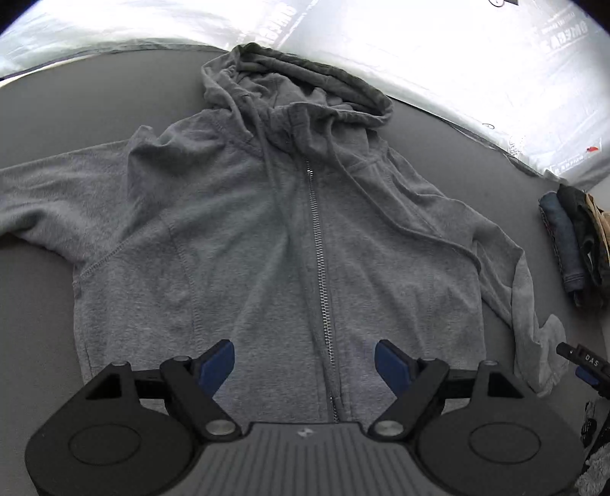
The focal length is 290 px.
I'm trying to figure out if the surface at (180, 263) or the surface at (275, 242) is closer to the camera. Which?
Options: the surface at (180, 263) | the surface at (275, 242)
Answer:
the surface at (180, 263)
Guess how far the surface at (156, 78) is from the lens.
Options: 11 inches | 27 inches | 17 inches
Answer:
11 inches
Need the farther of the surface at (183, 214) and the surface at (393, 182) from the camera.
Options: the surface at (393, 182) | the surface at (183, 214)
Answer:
the surface at (393, 182)
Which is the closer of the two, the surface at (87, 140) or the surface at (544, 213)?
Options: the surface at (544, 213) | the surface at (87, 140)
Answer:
the surface at (87, 140)
